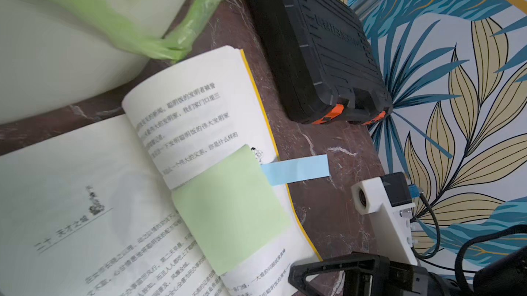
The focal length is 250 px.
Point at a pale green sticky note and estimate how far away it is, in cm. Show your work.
Position in the image: (226, 203)
Edge pixels: (207, 169), (257, 250)
Span in the image = √((257 − 207)² + (250 − 169)²) = 95 px
True span ≈ 7.5 cm
Distance from the camera = focal length × true span / span in the image = 250 × 7.5 / 95 = 19.7 cm
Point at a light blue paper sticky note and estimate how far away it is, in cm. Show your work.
Position in the image: (307, 168)
Edge pixels: (265, 175), (327, 165)
Span in the image = √((327 − 265)² + (175 − 165)²) = 63 px
True span ≈ 5.6 cm
Distance from the camera = focal length × true span / span in the image = 250 × 5.6 / 63 = 22.2 cm
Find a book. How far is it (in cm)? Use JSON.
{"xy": [58, 221], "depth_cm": 16.6}
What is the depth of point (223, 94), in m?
0.191
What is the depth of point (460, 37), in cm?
56.9
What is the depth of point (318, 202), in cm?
41.0
